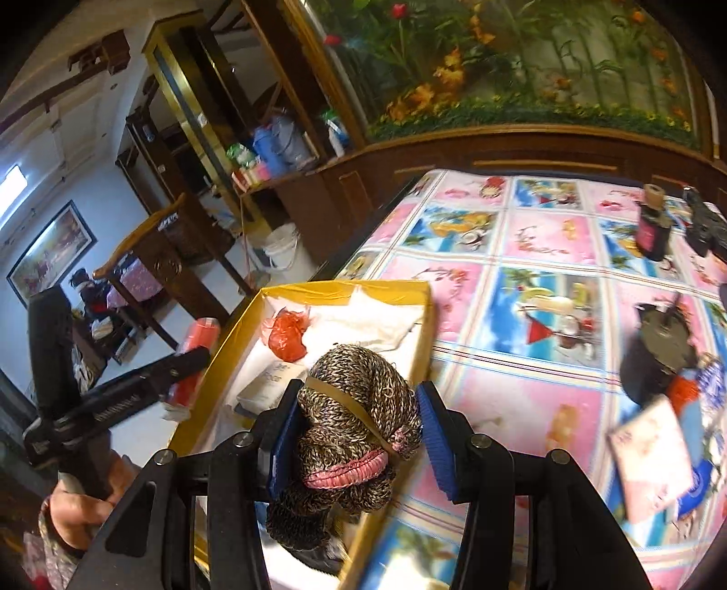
**Question:** Guess how far pixel [539, 324] is from the lens. I need it in inches. Round it. Reply in plain English.
**Answer:** The depth is 9 inches.

**Question:** Measure the straight-line distance from pixel [150, 452] to pixel [539, 324]. I need it in inches. Round it. Reply in plain English.
**Answer:** Roughly 88 inches in a straight line.

**Question:** At what distance from the camera does pixel [420, 264] appear (inches)? Round it. Reply in plain English.
**Answer:** Somewhere near 14 inches.

**Question:** Find the real distance, not the image one, between pixel [211, 307] and pixel [198, 250]. I need it in inches. Round it. Reply in plain English.
**Answer:** Somewhere around 113 inches.

**Question:** Say how far pixel [239, 188] is from pixel [316, 291]. I need it in inches. Round it. Reply in plain English.
**Answer:** About 73 inches apart.

